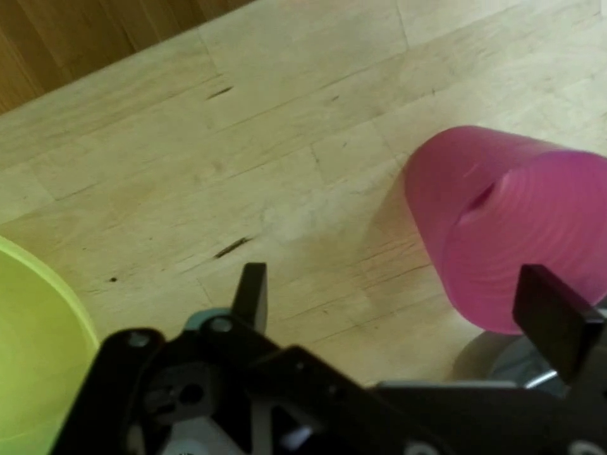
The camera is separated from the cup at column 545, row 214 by 21.7 centimeters.
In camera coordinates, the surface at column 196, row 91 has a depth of 21.4 centimeters.
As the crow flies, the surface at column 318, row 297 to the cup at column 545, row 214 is 12.6 centimeters.
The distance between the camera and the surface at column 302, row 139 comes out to 22.9 centimeters.
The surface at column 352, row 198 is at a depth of 24.6 centimeters.
